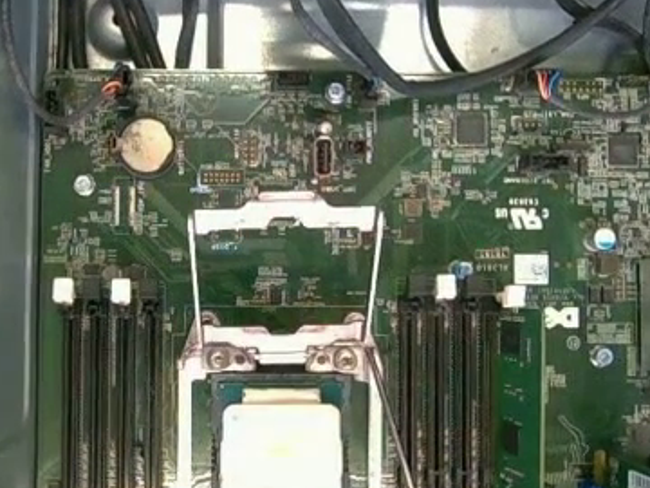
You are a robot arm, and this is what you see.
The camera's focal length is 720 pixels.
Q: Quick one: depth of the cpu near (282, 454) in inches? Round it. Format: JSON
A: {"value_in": 10}
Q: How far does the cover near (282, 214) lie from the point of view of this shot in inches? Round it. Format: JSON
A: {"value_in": 11}
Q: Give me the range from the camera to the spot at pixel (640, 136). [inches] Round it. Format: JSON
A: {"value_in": 11}
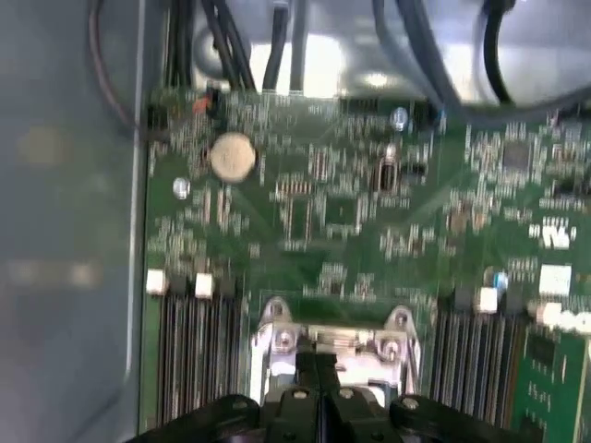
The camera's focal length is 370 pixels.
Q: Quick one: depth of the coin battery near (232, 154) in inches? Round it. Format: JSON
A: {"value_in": 6}
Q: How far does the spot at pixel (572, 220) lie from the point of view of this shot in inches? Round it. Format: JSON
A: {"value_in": 6}
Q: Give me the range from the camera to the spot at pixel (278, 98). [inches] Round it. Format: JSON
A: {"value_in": 6}
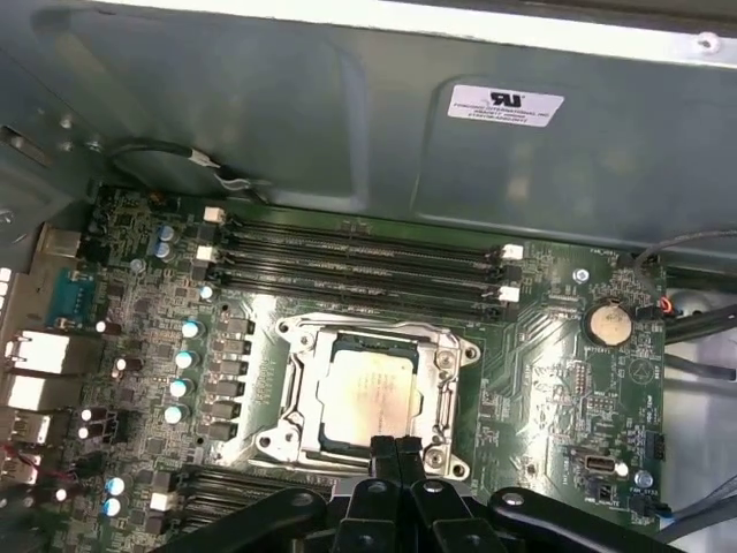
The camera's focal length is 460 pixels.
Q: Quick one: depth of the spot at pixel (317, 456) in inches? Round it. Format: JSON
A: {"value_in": 9}
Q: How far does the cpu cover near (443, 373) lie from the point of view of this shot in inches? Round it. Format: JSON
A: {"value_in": 9}
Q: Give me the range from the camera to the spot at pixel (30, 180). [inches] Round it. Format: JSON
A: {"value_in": 7}
